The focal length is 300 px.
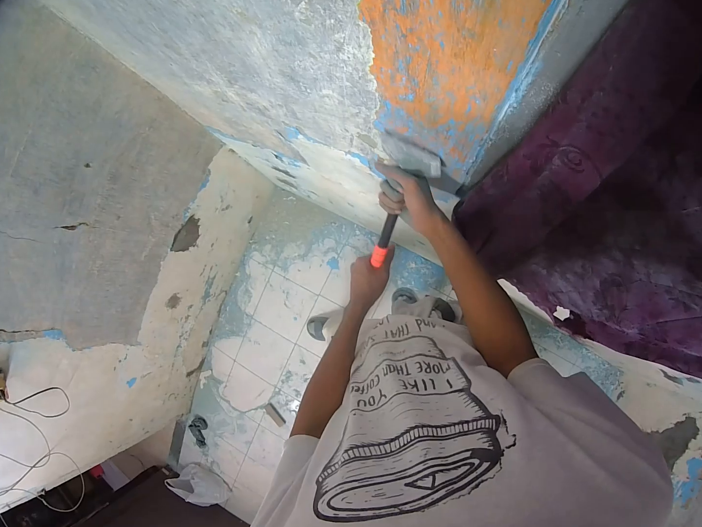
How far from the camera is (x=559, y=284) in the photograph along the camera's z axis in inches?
22.42

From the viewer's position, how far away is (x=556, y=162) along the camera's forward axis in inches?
7.39

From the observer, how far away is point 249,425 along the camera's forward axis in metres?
1.582

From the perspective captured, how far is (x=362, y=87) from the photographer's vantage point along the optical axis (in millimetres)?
331

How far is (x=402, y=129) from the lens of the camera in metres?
0.391

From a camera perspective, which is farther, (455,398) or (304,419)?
(304,419)

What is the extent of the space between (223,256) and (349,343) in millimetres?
1158

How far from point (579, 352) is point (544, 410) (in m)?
1.653

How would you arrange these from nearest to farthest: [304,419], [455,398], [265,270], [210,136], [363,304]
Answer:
[455,398] < [304,419] < [363,304] < [210,136] < [265,270]

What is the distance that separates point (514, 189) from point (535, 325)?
149.0 centimetres

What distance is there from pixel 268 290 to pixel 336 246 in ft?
1.482

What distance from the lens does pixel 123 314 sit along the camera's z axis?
881 millimetres

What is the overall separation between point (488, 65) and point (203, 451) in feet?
7.520

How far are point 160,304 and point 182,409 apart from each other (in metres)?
0.909

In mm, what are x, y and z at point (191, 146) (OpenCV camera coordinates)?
(-581, -432, 920)

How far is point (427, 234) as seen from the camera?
45.8 cm

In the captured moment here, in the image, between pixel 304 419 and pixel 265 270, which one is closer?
pixel 304 419

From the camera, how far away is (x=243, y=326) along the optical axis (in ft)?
5.398

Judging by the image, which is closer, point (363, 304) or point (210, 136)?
point (363, 304)

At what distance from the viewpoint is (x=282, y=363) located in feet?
5.214

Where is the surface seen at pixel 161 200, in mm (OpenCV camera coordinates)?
(-685, -237, 912)

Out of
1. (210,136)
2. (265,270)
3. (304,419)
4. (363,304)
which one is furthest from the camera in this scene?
(265,270)

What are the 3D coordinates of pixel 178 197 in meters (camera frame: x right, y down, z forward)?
(-0.662, -0.259, 0.991)
